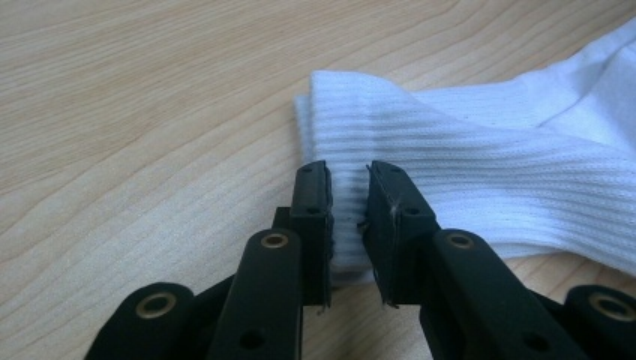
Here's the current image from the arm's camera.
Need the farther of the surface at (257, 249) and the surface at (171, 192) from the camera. the surface at (171, 192)
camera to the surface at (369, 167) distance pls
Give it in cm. 9.7 cm
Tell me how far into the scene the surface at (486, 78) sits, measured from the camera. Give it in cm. 14.3 cm
